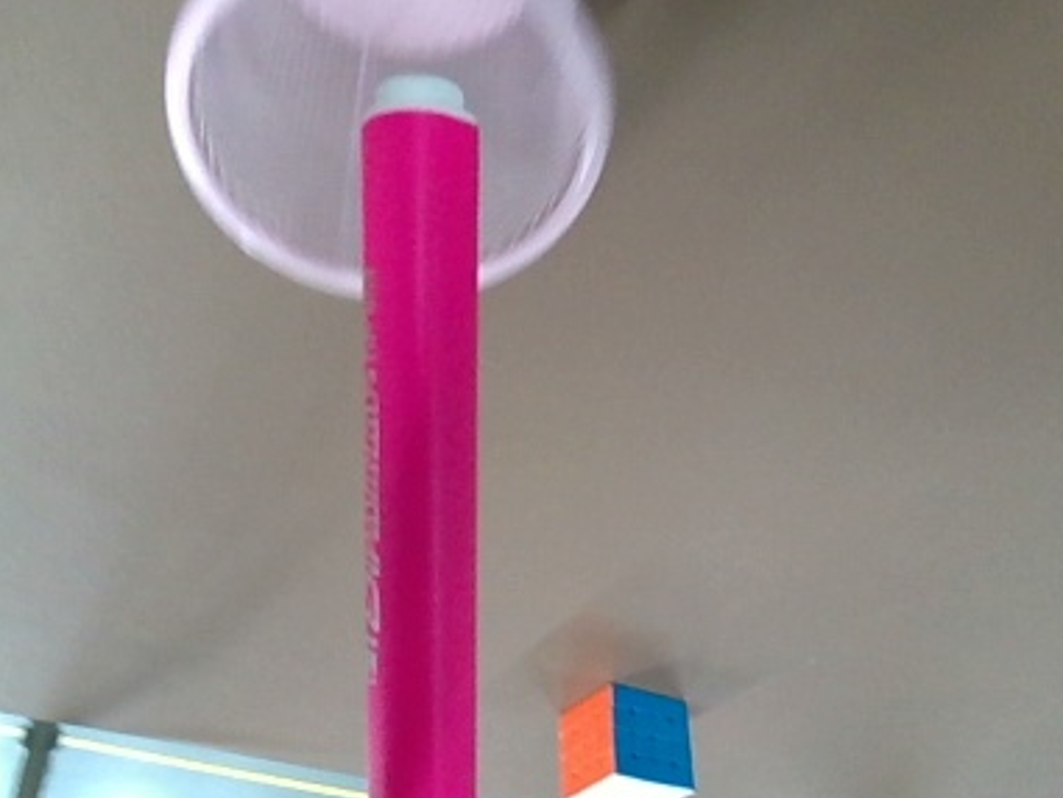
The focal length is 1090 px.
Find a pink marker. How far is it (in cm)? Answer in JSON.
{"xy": [422, 478], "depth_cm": 12.8}
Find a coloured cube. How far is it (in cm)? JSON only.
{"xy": [629, 746], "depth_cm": 65.5}
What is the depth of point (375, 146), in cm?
12.0
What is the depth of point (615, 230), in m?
0.36
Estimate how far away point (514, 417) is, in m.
0.45
